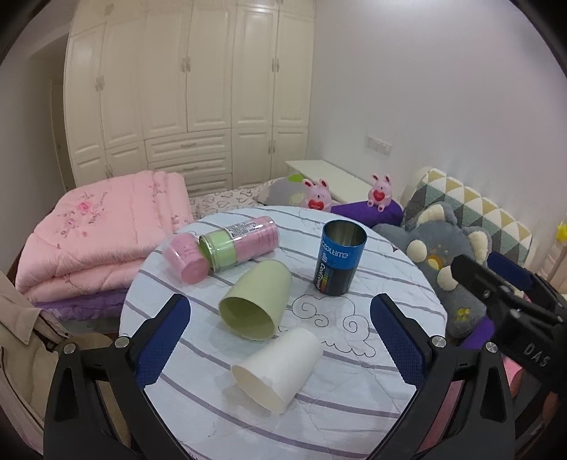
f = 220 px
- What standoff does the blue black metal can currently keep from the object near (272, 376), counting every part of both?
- 10.7 cm
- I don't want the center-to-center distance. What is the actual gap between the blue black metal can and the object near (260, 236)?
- 8.9 cm
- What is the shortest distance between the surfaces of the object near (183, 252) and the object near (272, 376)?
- 17.2 cm
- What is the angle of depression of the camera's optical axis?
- 33 degrees
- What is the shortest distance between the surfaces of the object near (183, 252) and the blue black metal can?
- 17.0 cm
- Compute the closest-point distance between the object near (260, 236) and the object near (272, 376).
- 17.0 cm
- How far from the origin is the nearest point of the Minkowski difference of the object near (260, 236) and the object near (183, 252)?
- 5.0 cm
